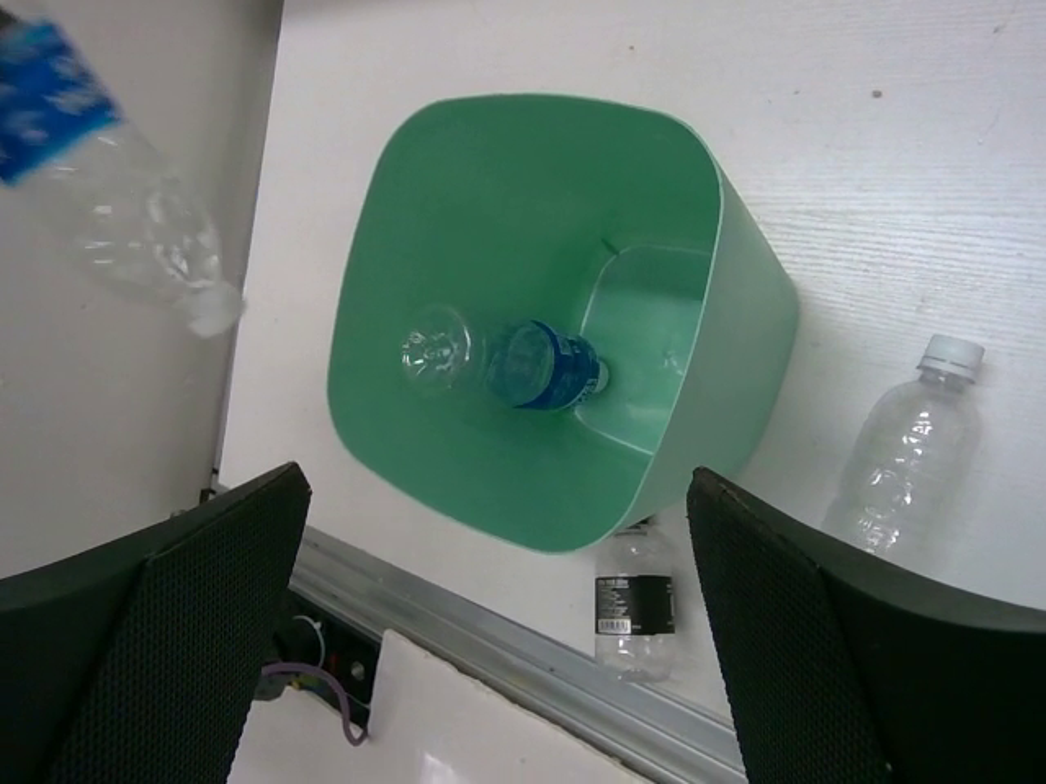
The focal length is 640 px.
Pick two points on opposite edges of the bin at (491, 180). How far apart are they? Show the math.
Actual size ≈ 20.4 cm
Opposite edges: (510, 541), (619, 105)
Apparent size = √((619 - 510)² + (541 - 105)²) = 449 px
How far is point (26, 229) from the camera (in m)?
0.687
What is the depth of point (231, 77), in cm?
83.3
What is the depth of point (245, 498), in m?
0.117
